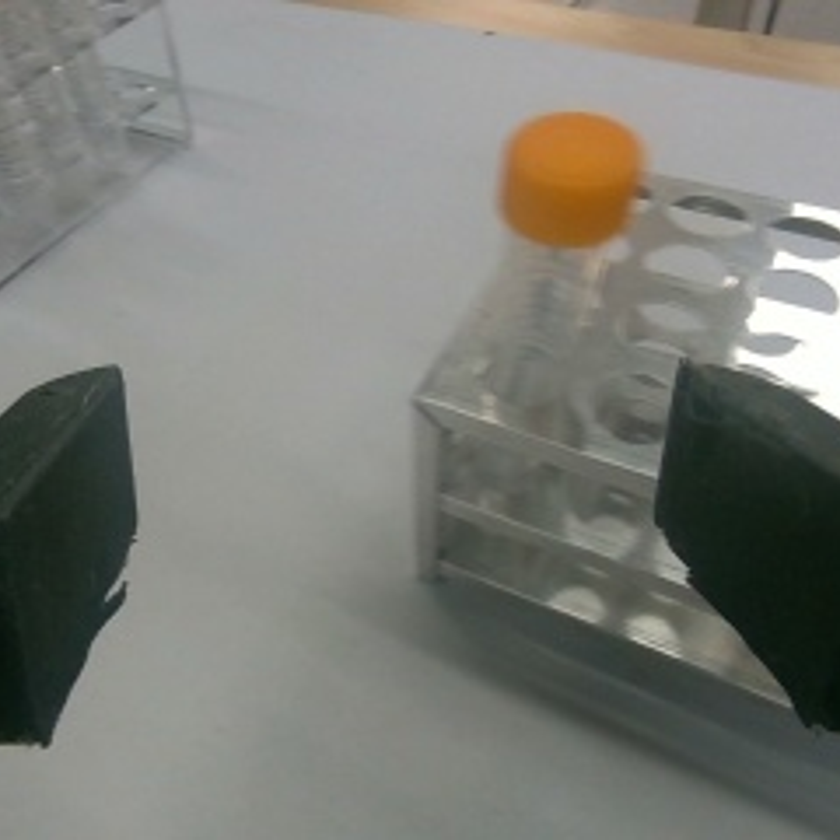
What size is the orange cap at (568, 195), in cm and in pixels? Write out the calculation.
True size ≈ 2.1 cm
Endpoints: (561, 246), (580, 115)
Apparent size = √((580 − 561)² + (246 − 115)²) = 132 px
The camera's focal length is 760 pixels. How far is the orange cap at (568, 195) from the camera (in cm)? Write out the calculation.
Distance from the camera = focal length × true size ÷ apparent size = 760 × 2.1 ÷ 132 = 12.1 cm
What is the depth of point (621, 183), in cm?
11.1
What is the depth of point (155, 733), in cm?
18.8
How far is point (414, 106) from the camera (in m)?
0.384
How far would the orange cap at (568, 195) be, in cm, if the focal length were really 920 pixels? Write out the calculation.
Distance from the camera = focal length × true size ÷ apparent size = 920 × 2.1 ÷ 132 = 14.6 cm
